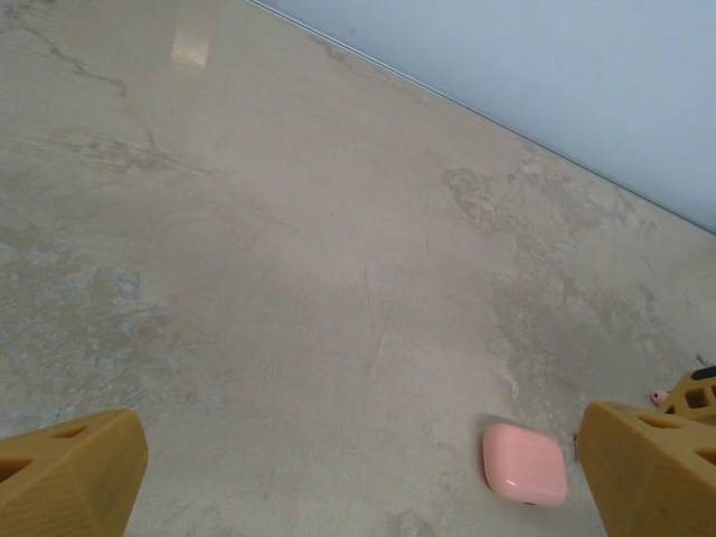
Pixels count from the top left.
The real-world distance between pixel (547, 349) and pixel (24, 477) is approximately 14.8 inches.
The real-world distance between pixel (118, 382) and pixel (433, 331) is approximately 8.1 inches.
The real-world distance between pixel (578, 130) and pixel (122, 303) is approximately 27.0 inches.
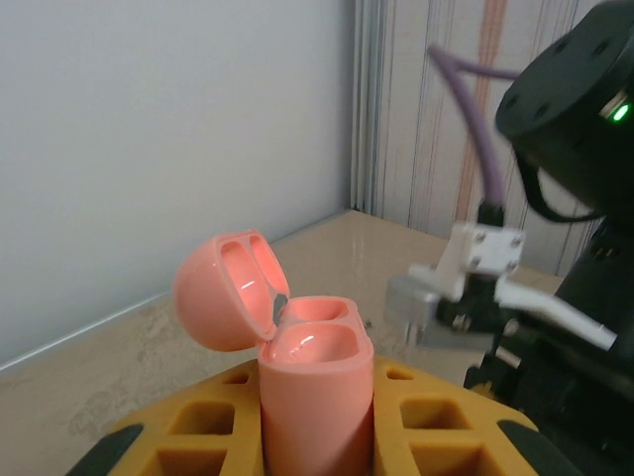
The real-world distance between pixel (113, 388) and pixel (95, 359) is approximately 2.6 inches.
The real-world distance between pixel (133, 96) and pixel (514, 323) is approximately 23.7 inches.
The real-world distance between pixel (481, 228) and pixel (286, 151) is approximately 28.6 inches.
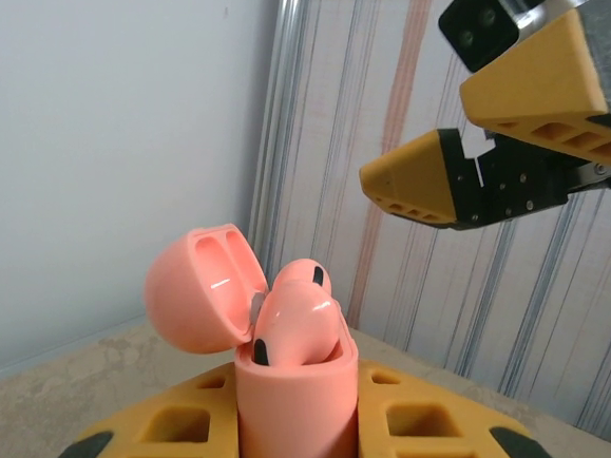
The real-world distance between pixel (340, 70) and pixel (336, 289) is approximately 17.1 inches.
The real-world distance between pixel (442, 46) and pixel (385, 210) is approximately 21.8 inches.
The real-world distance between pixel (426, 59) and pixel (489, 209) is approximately 21.2 inches.
